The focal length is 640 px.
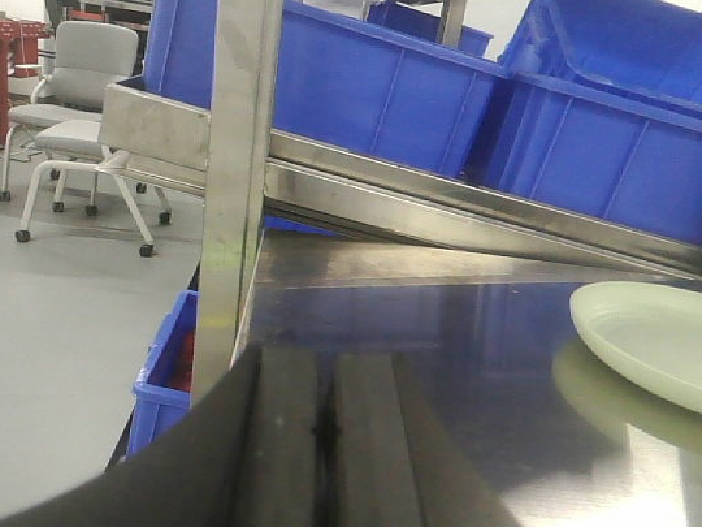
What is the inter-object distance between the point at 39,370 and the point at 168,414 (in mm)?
846

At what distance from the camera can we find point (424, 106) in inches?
32.64

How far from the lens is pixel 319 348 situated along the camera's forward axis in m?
0.443

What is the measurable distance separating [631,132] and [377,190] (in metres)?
0.309

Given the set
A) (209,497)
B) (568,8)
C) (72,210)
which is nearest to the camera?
(209,497)

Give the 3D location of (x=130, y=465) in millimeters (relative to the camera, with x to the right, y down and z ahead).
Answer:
(-26, 24, 75)

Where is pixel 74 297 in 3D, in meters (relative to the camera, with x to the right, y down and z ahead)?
(-0.843, 0.104, 1.927)

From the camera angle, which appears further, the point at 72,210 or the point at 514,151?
the point at 72,210

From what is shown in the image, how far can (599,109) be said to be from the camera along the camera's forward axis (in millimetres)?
761

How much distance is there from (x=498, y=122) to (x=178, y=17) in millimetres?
429

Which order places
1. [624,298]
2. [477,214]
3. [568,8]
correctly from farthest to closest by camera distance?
[568,8], [477,214], [624,298]

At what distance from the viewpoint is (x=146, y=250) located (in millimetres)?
2324

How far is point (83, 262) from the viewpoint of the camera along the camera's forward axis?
2.176m

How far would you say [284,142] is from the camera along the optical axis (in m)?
0.721

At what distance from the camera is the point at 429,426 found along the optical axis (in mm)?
95

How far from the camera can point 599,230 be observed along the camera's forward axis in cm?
78.4

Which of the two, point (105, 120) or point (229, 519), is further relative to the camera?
point (105, 120)

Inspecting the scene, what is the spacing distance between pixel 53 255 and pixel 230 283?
172.8 cm

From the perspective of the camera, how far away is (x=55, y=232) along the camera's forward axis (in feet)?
7.816

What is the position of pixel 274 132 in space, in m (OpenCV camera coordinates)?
(-0.087, -0.150, 0.723)

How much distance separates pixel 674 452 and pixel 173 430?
38.2 centimetres

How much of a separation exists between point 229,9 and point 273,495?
2.025 feet

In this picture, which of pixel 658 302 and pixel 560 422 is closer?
pixel 560 422
